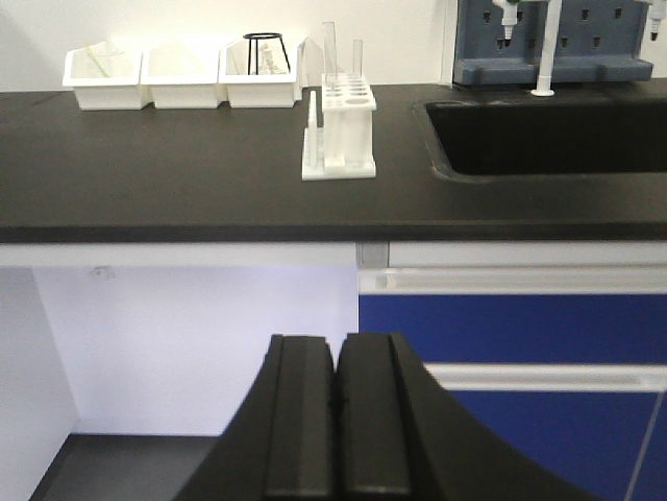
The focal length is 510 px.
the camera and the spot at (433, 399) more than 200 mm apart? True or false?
false
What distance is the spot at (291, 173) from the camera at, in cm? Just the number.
70.5
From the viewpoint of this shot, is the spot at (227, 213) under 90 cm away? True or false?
true
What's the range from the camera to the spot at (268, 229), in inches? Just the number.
22.4
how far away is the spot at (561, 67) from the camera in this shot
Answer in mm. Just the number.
1089
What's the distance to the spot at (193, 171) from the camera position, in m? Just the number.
0.727
